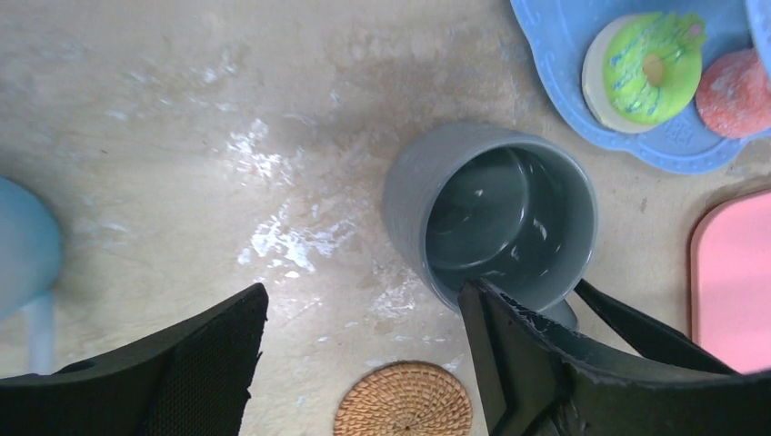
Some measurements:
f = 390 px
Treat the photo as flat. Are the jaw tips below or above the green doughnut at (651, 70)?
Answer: below
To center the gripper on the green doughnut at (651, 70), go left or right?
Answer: right
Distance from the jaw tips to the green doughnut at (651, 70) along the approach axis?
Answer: 0.129 m
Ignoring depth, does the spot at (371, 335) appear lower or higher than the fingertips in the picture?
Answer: lower
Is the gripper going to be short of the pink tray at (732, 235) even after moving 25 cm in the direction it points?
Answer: no
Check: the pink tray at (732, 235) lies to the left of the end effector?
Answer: no
